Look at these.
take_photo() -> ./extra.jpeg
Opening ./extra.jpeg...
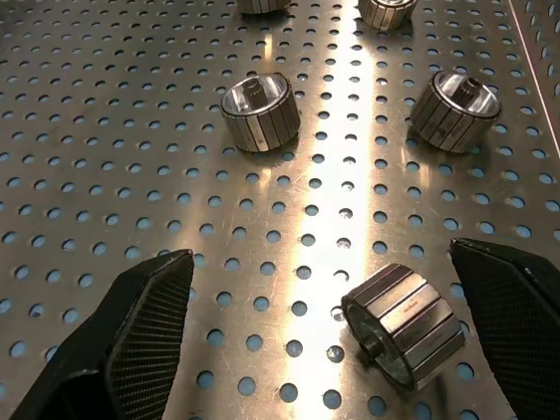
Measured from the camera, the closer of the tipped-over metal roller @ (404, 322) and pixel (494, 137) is the tipped-over metal roller @ (404, 322).
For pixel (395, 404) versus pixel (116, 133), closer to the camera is pixel (395, 404).
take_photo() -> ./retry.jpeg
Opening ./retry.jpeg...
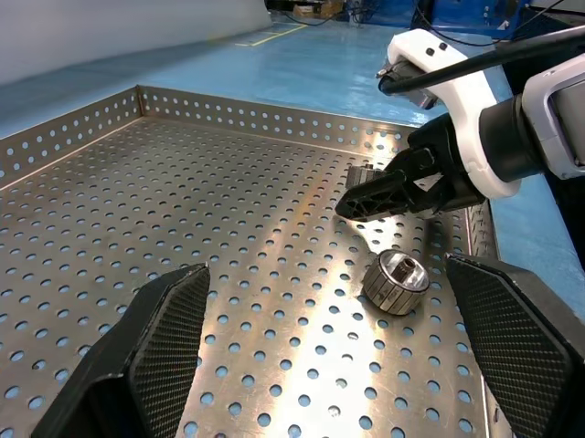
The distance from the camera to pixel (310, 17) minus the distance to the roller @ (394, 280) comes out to 92.8 cm.
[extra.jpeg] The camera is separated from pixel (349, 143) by 19.8 cm.
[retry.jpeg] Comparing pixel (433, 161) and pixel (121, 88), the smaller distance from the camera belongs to pixel (433, 161).
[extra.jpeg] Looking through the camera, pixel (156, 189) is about 18.7 cm away.
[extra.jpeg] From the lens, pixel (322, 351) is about 14.3 cm away.
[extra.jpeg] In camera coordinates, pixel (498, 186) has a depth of 18.0 cm.
